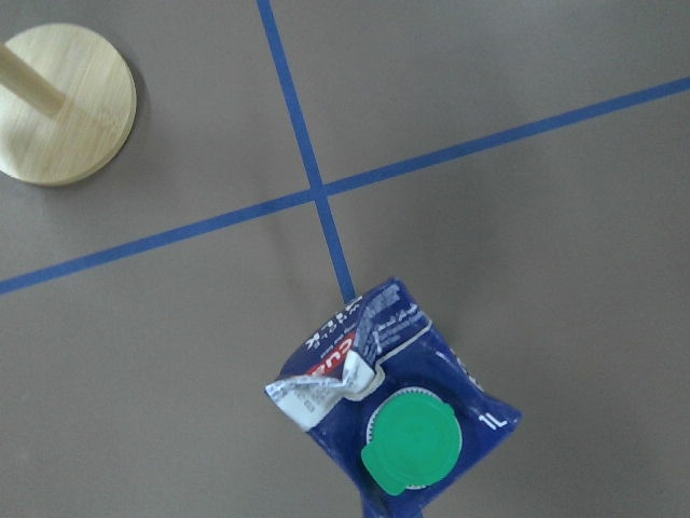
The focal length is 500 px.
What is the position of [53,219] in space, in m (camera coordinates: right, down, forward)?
(-0.225, -0.033, 0.386)

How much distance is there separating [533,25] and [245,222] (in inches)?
10.91

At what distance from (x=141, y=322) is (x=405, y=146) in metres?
0.24

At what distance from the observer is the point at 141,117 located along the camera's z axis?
15.58 inches

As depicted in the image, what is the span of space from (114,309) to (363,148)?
22.5cm

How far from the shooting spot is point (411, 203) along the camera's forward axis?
0.38m

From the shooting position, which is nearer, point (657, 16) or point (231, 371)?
point (231, 371)

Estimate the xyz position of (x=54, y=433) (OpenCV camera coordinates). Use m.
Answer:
(-0.213, 0.125, 0.366)

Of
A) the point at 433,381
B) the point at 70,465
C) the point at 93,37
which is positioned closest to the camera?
the point at 433,381

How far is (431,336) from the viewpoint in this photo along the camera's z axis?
6.98 inches

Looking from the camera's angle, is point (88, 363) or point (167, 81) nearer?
point (88, 363)

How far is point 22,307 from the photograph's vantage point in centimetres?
37.8

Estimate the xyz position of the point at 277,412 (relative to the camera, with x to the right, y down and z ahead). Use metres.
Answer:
(-0.050, 0.110, 0.366)

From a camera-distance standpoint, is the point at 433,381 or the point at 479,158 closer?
the point at 433,381

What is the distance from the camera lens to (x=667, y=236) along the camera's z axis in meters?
0.38

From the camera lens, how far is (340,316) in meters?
0.24

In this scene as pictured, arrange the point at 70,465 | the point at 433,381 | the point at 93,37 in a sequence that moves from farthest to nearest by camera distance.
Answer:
the point at 93,37 → the point at 70,465 → the point at 433,381

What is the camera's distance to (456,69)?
1.300 ft

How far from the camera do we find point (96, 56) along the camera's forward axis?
390 mm

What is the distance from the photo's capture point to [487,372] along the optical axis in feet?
1.20

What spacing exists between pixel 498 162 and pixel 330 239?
0.467ft

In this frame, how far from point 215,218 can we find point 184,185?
3.6 centimetres

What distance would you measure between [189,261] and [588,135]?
1.055 ft
